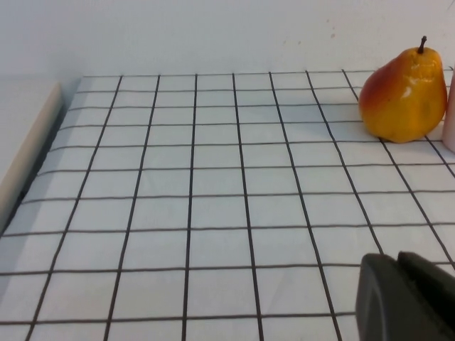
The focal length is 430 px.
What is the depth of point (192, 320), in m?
0.292
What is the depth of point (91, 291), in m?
0.311
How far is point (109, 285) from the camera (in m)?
0.316
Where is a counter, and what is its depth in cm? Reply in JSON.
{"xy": [193, 213], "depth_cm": 37.6}
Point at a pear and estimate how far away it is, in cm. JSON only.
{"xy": [404, 98], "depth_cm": 42.5}
